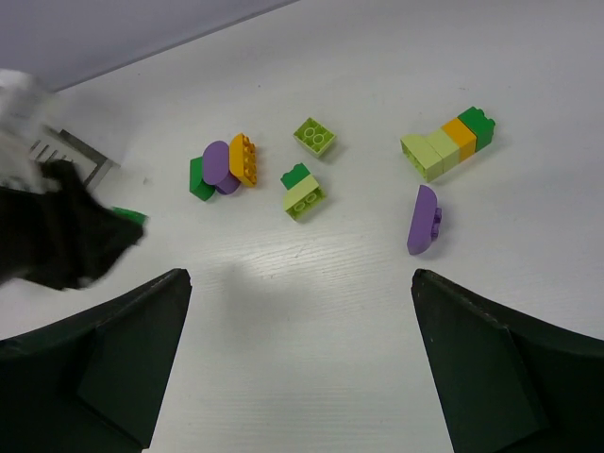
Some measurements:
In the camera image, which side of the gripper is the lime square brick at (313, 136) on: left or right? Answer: Right
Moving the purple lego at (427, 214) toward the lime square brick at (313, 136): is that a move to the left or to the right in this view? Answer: Left
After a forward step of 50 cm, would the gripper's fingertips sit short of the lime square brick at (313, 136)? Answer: No
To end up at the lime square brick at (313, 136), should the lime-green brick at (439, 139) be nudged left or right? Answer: Left
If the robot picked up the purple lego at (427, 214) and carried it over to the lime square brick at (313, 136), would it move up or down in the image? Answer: Up
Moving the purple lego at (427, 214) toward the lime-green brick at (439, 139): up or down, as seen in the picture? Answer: Up
